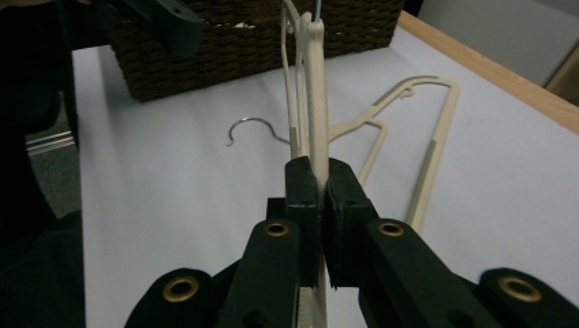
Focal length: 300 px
deeper of the spot at x=466, y=52 and the spot at x=164, y=122 ... spot at x=466, y=52
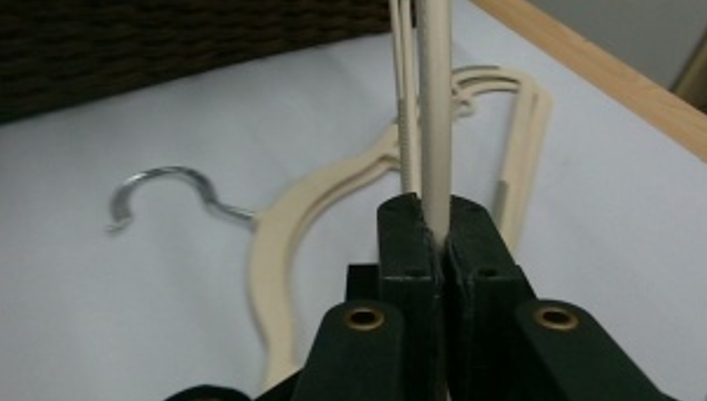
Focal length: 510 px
deeper of the spot at x=595, y=376 and the spot at x=36, y=214 ... spot at x=36, y=214
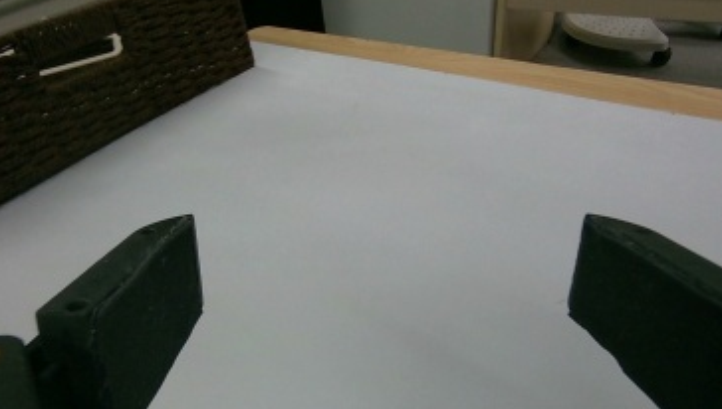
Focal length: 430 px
deeper of the spot at x=187, y=269 and the spot at x=244, y=199 ... spot at x=244, y=199
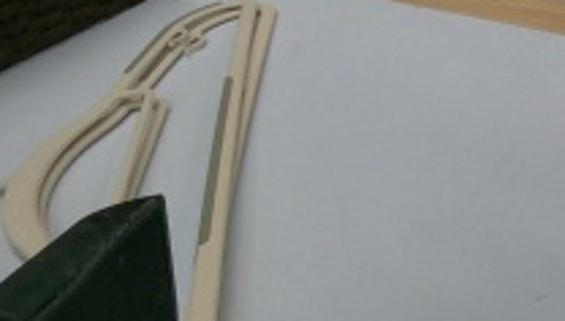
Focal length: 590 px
deeper of the spot at x=31, y=134 and the spot at x=207, y=221 ... spot at x=31, y=134
